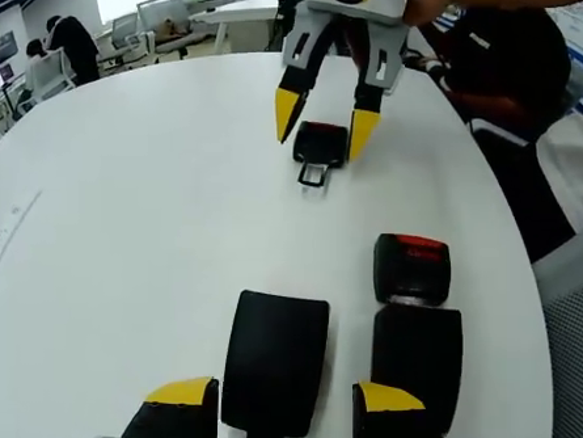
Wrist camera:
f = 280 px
The surface at (122, 139) lies at roughly 0.299 m from the camera.
Measured from the camera, the surface at (322, 215) is 0.214 m away.
In the comparison between the surface at (138, 63) and the surface at (333, 265), the closer to the camera is the surface at (333, 265).
The image puts the surface at (485, 96) at a depth of 0.563 m.
Of the surface at (497, 224) and the surface at (121, 432), the more distant from the viewpoint is the surface at (497, 224).
